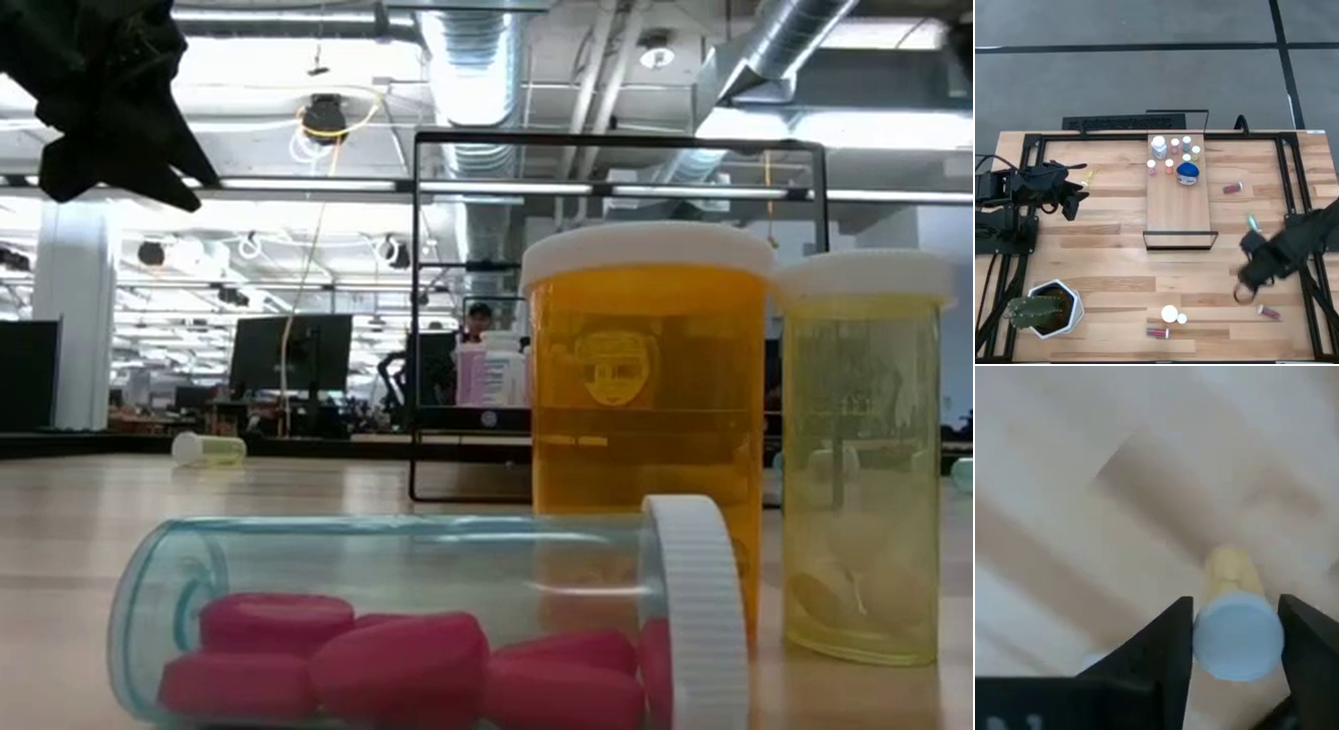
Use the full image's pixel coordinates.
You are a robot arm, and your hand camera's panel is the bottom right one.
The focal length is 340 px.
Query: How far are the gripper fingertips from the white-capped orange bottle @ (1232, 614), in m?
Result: 0.021m.
